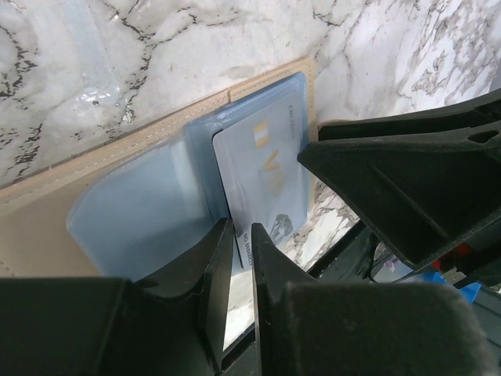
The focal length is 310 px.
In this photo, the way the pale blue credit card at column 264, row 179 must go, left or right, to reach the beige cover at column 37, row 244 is left.
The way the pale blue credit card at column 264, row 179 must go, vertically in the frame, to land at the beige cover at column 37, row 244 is down.
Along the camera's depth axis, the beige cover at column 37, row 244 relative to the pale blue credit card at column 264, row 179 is closer.
